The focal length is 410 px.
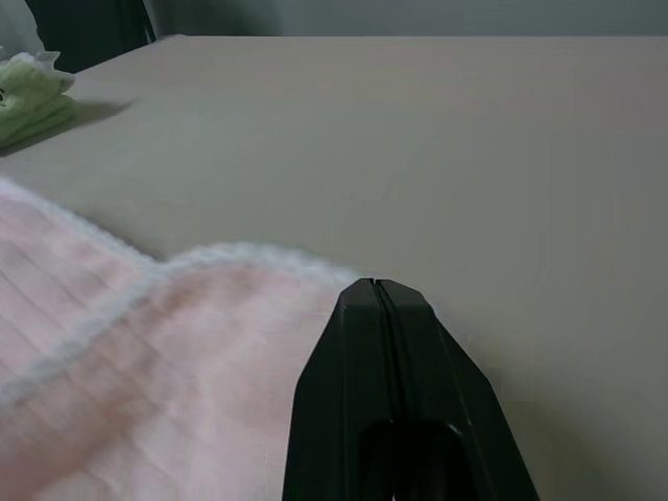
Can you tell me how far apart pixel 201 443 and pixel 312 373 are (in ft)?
0.219

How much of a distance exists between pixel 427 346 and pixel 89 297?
155 mm

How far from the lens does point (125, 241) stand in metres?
0.216

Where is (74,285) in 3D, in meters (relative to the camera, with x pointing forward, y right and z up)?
(0.182, -0.113, -0.016)

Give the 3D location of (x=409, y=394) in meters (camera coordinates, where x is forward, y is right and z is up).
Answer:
(0.060, 0.012, -0.021)

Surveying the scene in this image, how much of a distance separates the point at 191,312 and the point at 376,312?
8.7 centimetres

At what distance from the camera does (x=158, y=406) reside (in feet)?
0.404

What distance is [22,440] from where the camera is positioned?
120 millimetres

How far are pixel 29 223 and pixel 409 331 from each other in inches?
9.89

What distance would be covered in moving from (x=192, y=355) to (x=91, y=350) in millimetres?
39

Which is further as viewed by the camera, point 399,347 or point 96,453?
point 96,453

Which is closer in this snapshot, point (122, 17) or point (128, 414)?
point (128, 414)

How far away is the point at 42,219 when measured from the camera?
0.780ft

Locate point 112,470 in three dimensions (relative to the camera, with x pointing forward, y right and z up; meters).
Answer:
(0.115, -0.061, -0.062)

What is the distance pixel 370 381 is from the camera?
0.200 ft

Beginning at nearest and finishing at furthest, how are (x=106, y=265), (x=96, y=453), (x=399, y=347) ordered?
(x=399, y=347), (x=96, y=453), (x=106, y=265)

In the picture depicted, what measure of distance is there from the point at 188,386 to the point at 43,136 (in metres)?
0.414

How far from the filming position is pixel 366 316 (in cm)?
7.2

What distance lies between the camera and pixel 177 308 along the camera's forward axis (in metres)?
0.143

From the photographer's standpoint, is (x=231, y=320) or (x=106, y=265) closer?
(x=231, y=320)

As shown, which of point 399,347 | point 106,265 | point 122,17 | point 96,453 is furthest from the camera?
point 122,17

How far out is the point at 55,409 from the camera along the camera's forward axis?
12.5cm

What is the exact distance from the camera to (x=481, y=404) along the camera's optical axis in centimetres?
6.1
